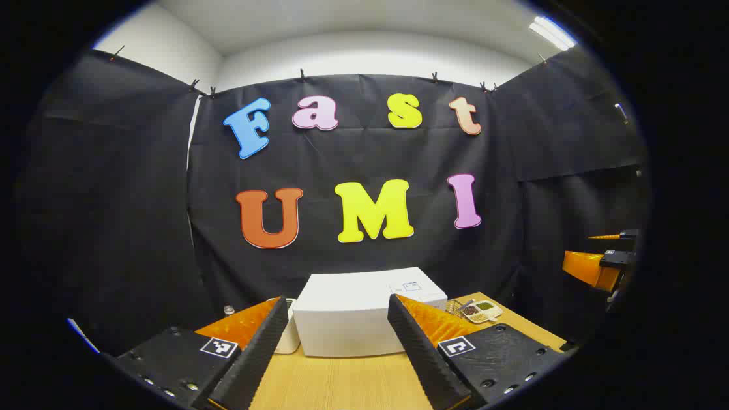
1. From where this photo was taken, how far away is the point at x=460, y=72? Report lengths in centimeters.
108.0 cm
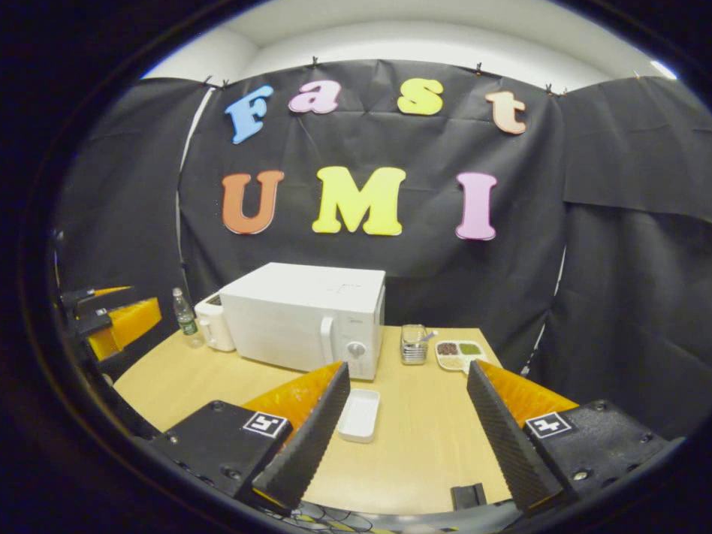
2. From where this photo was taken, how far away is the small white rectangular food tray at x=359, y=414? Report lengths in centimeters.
44.0 cm
